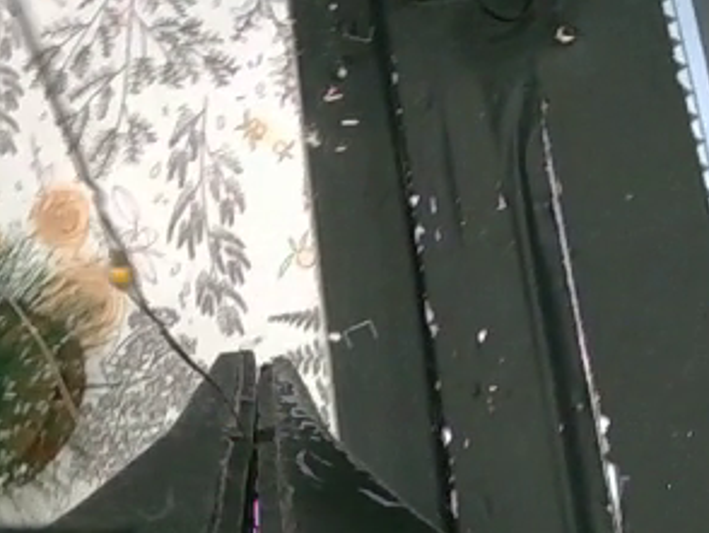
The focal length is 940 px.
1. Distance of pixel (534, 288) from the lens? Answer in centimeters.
Looks like 39.3 cm.
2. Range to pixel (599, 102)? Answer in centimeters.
40.6 cm from the camera.
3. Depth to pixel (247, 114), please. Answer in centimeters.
It's 42.4 cm away.
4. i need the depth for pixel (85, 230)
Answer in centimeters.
Around 41.9 cm.
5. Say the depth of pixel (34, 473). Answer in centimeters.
About 39.2 cm from the camera.
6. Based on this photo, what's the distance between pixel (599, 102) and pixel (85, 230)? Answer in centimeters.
23.1 cm or so.
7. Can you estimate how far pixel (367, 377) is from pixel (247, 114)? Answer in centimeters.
My estimate is 13.0 cm.
